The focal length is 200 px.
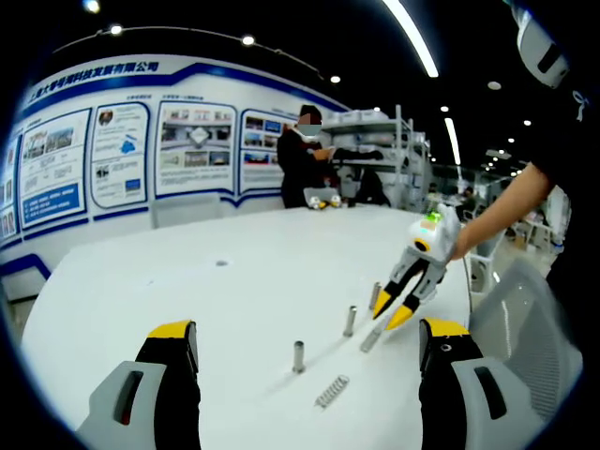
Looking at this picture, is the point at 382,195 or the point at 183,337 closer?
the point at 183,337

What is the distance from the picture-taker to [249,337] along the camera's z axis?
0.904ft

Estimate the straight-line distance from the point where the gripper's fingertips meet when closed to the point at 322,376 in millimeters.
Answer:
169

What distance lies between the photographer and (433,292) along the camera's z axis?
245mm

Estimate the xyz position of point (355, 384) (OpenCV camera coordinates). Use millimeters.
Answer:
(66, 202, 195)

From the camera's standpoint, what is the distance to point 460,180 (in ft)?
12.90

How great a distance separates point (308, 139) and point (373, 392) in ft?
5.61

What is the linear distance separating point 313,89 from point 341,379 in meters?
3.54

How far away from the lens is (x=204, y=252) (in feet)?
1.95

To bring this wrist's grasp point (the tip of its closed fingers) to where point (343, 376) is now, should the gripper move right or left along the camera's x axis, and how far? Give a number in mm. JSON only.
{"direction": "right", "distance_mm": 47}

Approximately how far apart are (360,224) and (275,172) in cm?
187.8

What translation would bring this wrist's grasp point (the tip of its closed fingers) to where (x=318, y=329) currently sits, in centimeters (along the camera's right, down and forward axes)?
(1.9, 11.0, 19.1)

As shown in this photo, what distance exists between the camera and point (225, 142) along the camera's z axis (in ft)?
6.65

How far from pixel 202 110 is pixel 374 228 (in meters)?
2.13

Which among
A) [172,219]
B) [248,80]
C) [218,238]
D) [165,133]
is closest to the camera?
[218,238]

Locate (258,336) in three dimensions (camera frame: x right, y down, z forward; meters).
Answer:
(-0.076, 0.172, 0.283)

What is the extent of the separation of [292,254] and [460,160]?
5.58 m

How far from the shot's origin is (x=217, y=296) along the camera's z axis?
37.5 centimetres

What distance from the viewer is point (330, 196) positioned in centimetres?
173.5

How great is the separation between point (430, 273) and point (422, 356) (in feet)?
0.75

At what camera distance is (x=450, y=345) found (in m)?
0.06

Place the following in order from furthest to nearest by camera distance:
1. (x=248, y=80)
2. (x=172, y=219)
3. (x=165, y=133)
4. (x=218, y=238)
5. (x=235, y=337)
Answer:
(x=248, y=80) > (x=165, y=133) > (x=172, y=219) > (x=218, y=238) > (x=235, y=337)

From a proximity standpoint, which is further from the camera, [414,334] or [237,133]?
[237,133]

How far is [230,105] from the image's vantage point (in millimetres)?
1914

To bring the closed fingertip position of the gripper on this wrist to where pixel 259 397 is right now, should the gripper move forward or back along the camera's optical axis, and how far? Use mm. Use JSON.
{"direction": "forward", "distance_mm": 56}

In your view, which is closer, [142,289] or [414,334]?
[414,334]

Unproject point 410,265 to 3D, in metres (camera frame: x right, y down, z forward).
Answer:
(0.171, 0.059, 0.288)
